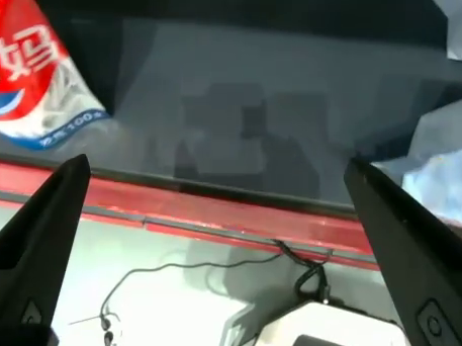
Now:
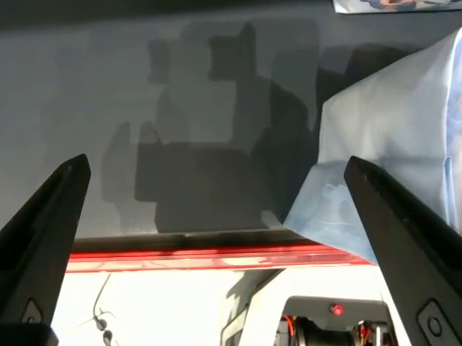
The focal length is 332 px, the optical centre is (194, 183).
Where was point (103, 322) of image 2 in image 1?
[108, 322]
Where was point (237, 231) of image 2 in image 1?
[342, 206]
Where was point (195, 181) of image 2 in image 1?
[316, 161]
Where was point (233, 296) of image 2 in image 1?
[238, 327]
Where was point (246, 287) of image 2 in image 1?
[257, 318]
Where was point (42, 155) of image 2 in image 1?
[198, 116]
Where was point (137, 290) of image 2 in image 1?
[147, 299]
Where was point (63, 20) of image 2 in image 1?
[235, 23]
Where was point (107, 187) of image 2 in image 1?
[245, 151]
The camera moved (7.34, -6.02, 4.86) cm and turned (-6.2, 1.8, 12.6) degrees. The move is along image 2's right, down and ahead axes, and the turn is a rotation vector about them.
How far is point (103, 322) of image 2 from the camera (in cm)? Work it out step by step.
Same point in image 1: (108, 322)
Lens distortion: small
Corrected for the turn = (108, 322) rotated by (6.2, -1.8, -12.6) degrees = (128, 298)
Parallax in x = 128 - 103 = 25 px
Pixels from centre = 128 - 194 = -66 px
Depth = (focal length * move right - pixels from centre * move ahead) / parallax = (332 * 7.34 - (-66) * 4.86) / 25 = (2436.88 - (-320.76)) / 25 = 2757.64 / 25 = 110.3 cm
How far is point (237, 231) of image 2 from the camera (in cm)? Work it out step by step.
Same point in image 1: (342, 206)
Lens distortion: small
Corrected for the turn = (342, 206) rotated by (6.2, -1.8, -12.6) degrees = (328, 139)
Parallax in y = 139 - 231 = -92 px
Pixels from centre = 139 - 183 = -44 px
Depth = (focal length * move down - pixels from centre * move ahead) / parallax = (332 * (-6.02) - (-44) * 4.86) / (-92) = (-1998.64 - (-213.84)) / (-92) = -1784.8 / (-92) = 19.4 cm
